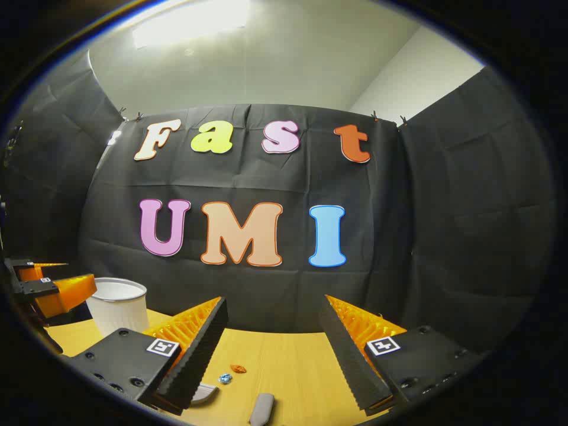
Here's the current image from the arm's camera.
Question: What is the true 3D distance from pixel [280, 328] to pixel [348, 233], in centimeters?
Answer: 52.6 centimeters

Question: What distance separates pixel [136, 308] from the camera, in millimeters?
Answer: 290 millimeters

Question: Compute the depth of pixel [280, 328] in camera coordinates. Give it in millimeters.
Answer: 641 millimeters

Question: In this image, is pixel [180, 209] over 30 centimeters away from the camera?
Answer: yes

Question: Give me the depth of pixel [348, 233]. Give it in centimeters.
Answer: 79.2 centimeters

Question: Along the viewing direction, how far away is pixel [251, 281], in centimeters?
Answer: 69.6 centimeters

